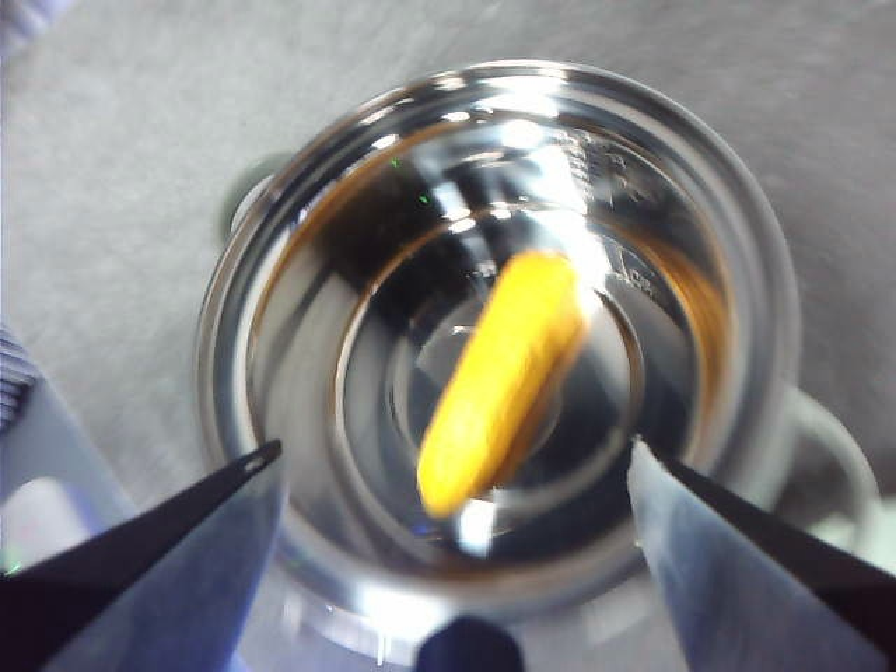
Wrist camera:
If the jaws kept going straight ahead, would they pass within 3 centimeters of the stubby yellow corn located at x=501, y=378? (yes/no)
no
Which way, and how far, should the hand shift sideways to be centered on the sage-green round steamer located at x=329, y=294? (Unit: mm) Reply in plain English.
Lining my fingers up with the sage-green round steamer located at x=329, y=294 takes a sideways move of 67 millimeters left.
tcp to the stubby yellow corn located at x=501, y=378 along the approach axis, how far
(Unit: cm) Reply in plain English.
The remaining forward travel before the fingers are even with the stubby yellow corn located at x=501, y=378 is 13.8 centimeters.
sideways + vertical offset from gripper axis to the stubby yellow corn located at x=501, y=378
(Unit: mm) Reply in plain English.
Aligning the claw with the stubby yellow corn located at x=501, y=378 in the end effector's frame takes 19 millimeters right and 47 millimeters down.
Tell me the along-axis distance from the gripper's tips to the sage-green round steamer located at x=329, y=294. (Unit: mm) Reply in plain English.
Along the tool axis, the sage-green round steamer located at x=329, y=294 sits beyond the tool tip by 199 millimeters.
